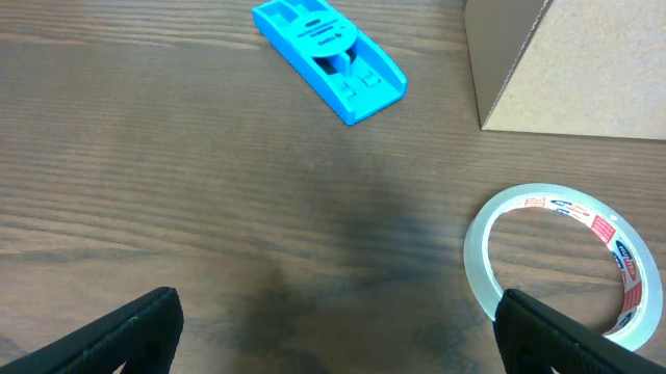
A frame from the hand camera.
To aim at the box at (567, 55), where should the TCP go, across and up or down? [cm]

12.0 right, 5.8 up

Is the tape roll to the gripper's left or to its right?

right

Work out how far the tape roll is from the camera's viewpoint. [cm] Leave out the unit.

19.6

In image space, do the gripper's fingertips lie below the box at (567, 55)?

yes

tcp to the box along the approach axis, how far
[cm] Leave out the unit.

11.5

